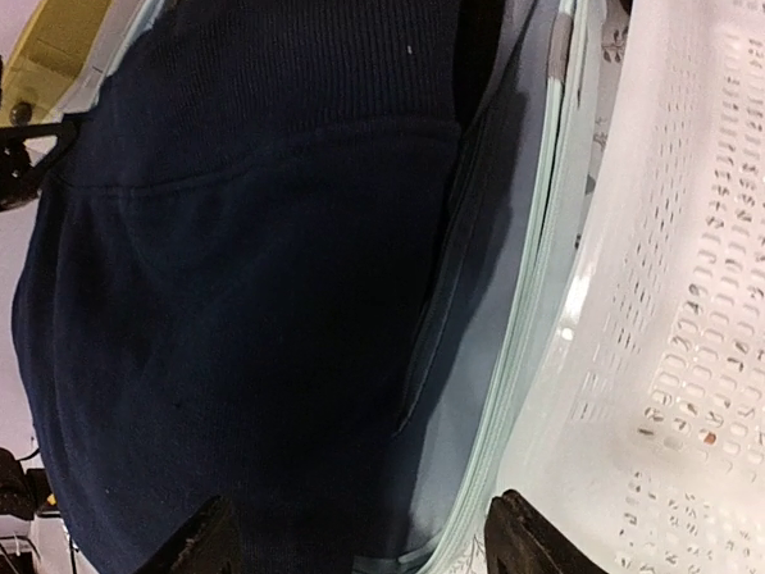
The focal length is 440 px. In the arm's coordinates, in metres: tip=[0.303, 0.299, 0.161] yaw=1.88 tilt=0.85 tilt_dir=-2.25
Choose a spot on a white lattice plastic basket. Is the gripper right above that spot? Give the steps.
White lattice plastic basket: at (675, 309)
Spot straight below the gripper: (445, 477)
Gap right in the image ≈ 0.097 m
Gap up in the image ≈ 0.060 m
Image right, in the arm's axes = (cos(yaw), sin(yaw)) = (cos(1.88), sin(1.88)) = (-0.304, 0.953)
Image up, in the arm's axes = (-sin(yaw), cos(yaw)) = (-0.953, -0.304)
Move = gap right * image right + gap up * image up = 0.097 * (-0.304, 0.953) + 0.060 * (-0.953, -0.304) = (-0.087, 0.074) m
Target = tip + move = (0.303, 0.299) + (-0.087, 0.074) = (0.216, 0.373) m
Length of the move = sqrt((-0.087)^2 + 0.074^2) = 0.114 m
Lined up (within 0.02 m)? 0.114 >= 0.02, so no
